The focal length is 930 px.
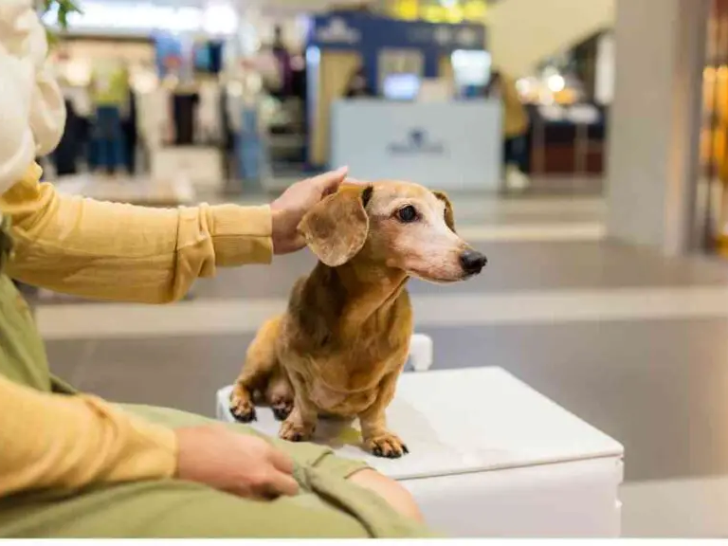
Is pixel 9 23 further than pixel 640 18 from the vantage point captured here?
No

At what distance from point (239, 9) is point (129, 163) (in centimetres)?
302

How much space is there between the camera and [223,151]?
945 centimetres

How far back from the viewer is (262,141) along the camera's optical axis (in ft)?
36.3

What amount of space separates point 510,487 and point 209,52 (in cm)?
1058

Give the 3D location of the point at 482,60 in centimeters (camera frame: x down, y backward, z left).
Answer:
(-281, -1228, -156)

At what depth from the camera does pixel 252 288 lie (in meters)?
4.31

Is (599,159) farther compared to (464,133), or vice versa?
(599,159)

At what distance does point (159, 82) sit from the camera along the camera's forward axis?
10.5m

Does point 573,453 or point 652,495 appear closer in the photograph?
point 573,453

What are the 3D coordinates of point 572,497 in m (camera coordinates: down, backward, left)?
(0.33, -1.36, -0.31)

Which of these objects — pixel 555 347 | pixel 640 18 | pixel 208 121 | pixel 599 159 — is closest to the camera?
pixel 555 347

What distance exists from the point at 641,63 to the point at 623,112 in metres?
0.37

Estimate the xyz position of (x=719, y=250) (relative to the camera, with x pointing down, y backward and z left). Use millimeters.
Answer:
(-139, -5703, -2213)

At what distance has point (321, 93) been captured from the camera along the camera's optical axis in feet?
37.8

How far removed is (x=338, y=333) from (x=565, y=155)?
13.1 metres

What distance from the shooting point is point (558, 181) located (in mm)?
12515

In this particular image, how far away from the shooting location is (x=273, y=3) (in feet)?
41.3

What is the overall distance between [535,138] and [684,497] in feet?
40.0

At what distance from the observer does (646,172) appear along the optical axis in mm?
5904

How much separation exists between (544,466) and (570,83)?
51.1 feet

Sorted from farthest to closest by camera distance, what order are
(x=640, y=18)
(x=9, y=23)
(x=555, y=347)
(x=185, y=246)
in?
(x=640, y=18) > (x=555, y=347) > (x=185, y=246) > (x=9, y=23)

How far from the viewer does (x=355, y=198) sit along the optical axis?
4.10 ft
